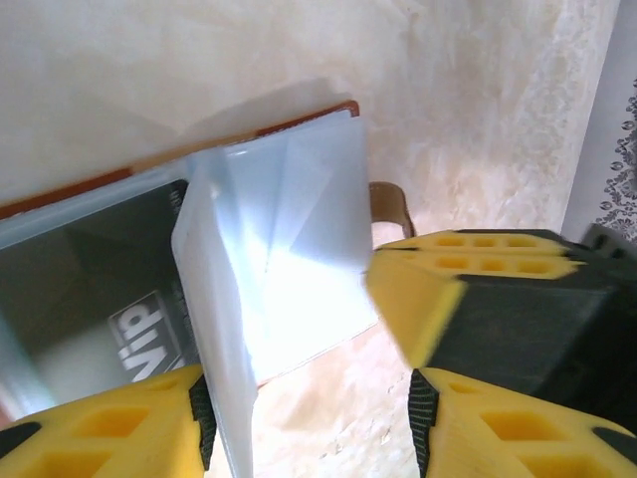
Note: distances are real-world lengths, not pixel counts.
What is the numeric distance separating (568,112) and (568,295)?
1.520 feet

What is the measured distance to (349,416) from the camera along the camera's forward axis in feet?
0.772

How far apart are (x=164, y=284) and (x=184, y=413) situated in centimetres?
5.2

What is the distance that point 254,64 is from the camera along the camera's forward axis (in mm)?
131

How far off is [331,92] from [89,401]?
0.452ft

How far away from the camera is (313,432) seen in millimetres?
209

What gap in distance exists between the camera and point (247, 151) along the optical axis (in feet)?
0.416

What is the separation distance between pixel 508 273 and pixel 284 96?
0.319 ft

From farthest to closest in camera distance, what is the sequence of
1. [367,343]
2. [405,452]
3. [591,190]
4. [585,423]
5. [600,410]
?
[591,190]
[405,452]
[367,343]
[600,410]
[585,423]

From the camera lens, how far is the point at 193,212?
0.110m

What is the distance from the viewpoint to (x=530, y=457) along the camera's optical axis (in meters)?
0.057

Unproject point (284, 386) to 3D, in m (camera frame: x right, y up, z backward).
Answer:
(-0.013, -0.067, -0.182)

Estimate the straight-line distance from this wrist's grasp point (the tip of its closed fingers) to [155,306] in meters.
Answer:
0.054

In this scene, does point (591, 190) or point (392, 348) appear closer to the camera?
point (392, 348)

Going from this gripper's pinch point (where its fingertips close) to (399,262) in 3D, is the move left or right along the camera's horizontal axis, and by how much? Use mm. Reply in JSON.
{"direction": "right", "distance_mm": 28}

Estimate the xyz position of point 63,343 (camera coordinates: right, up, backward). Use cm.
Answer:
(-6.4, -2.6, -10.0)

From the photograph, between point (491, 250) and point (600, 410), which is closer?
point (600, 410)

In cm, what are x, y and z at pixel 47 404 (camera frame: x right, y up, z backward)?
(-7.0, -4.3, -10.3)

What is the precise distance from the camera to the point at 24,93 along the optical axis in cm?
8.8

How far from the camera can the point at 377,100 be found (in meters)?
0.185

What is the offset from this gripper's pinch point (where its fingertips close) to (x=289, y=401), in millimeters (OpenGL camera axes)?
(-12, -42, -94)

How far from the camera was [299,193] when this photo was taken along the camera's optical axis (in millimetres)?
146

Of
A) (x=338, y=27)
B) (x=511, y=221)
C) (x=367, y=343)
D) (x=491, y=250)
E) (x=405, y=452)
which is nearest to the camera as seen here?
(x=491, y=250)

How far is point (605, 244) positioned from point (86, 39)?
17.8cm

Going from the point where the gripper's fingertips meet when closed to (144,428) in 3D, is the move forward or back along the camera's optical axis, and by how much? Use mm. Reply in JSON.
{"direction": "back", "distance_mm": 31}

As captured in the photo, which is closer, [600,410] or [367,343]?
[600,410]

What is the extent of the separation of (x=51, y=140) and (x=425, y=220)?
0.206m
